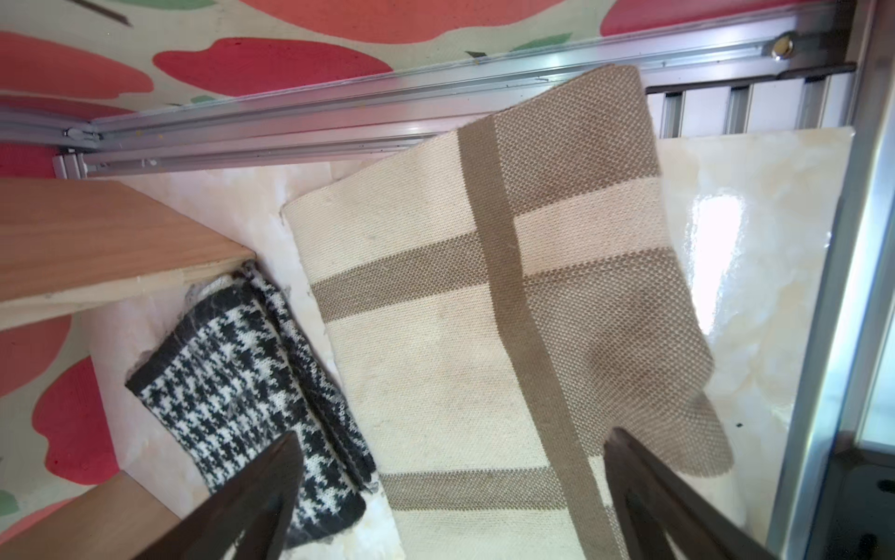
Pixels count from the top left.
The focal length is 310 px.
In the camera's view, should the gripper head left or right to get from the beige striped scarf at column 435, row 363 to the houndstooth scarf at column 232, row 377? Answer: left
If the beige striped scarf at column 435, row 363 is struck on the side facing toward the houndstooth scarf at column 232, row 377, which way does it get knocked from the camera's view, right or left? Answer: right
